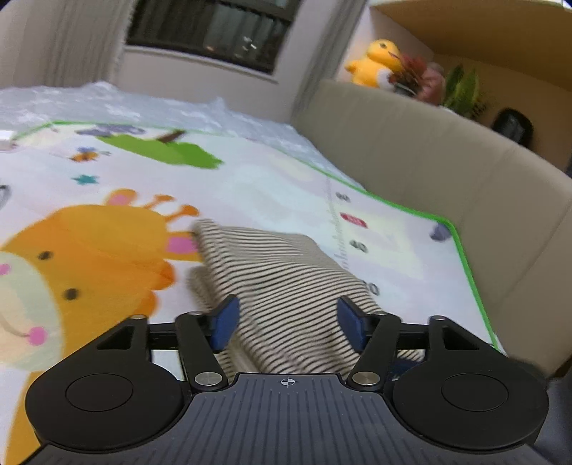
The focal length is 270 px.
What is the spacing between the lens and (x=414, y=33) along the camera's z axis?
1.040 metres

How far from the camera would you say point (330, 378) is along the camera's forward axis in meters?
0.061

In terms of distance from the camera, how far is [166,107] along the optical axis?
82.7 cm

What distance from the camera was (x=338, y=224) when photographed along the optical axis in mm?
456

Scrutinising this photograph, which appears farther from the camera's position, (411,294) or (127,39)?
(127,39)

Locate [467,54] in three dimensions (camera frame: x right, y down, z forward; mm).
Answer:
(966, -968, 911)

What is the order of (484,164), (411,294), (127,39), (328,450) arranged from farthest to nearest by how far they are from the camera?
(127,39) > (484,164) > (411,294) > (328,450)

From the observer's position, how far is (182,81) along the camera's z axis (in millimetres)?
1645

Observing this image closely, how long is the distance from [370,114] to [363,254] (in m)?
0.619

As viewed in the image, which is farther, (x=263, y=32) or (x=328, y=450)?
(x=263, y=32)

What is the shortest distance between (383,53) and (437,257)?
1056 millimetres

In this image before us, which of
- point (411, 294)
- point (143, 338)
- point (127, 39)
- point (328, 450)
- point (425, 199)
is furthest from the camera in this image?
point (127, 39)

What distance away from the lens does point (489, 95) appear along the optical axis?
852 millimetres

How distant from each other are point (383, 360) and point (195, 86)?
83.85 inches

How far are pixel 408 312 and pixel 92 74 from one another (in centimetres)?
225.0

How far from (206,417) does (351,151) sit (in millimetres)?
916

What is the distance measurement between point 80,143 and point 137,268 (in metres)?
0.376

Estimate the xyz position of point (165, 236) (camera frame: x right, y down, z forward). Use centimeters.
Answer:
(-12.8, 0.0, 26.2)

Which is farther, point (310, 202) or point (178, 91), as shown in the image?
point (178, 91)

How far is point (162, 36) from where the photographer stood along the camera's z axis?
4.779 ft

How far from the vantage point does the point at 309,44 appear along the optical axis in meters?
1.680

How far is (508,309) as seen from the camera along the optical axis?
1.103ft

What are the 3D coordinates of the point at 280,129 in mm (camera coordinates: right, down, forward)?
(-25, -461, 1083)
